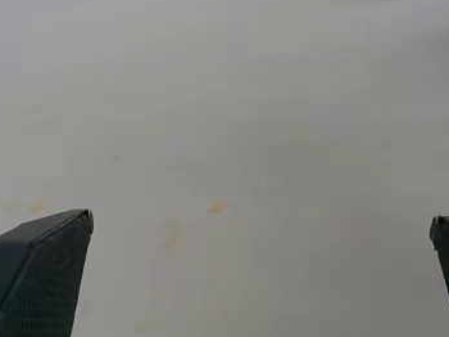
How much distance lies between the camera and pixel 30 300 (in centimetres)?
6.9

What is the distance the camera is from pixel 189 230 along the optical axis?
8.68 inches

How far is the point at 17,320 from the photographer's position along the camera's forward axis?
66mm

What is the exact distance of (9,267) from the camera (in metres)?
0.068
